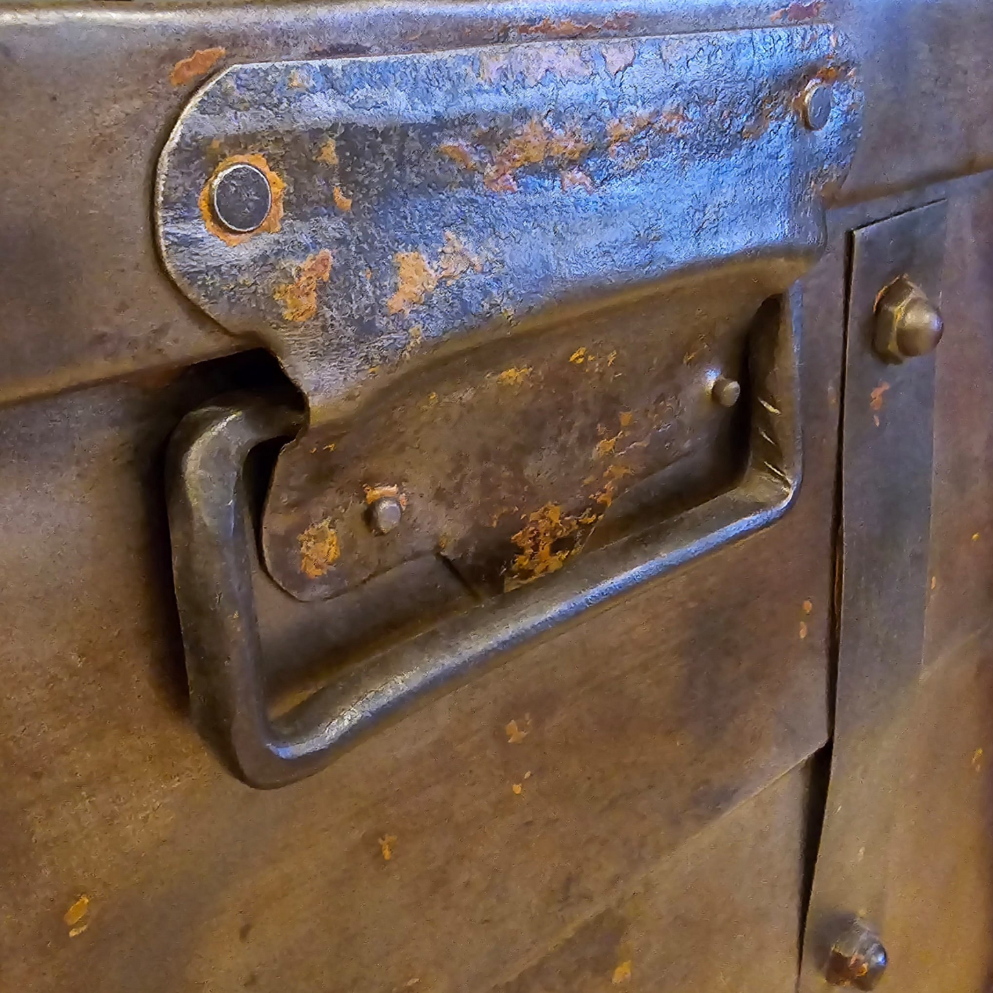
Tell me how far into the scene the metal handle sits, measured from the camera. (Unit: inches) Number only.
10.5
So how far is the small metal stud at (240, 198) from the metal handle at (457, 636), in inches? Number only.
3.4
